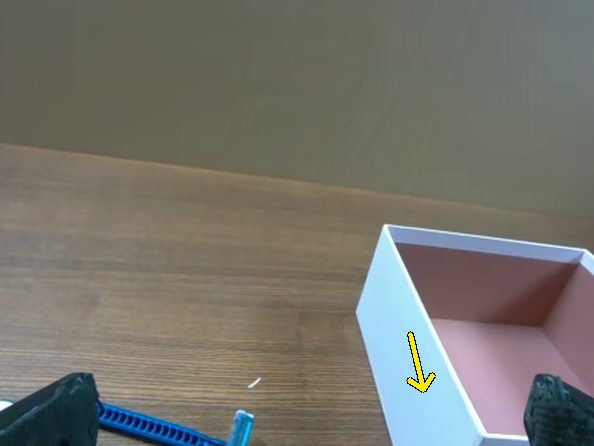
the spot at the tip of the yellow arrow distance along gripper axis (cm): 12.0
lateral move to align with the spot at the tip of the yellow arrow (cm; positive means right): 6.4
